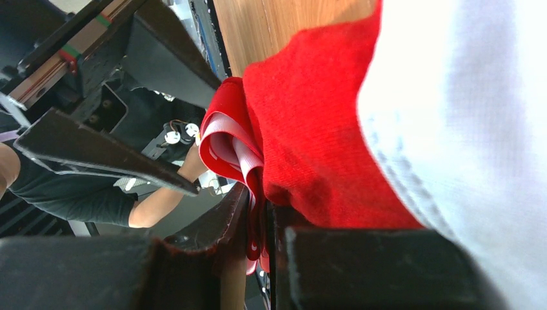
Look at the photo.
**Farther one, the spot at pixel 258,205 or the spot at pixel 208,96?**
spot at pixel 208,96

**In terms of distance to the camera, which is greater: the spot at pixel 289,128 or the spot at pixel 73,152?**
spot at pixel 73,152

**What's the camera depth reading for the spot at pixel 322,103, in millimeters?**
68

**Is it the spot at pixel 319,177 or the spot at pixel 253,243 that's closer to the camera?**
spot at pixel 319,177

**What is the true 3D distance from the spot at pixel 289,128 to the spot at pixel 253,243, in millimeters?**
55

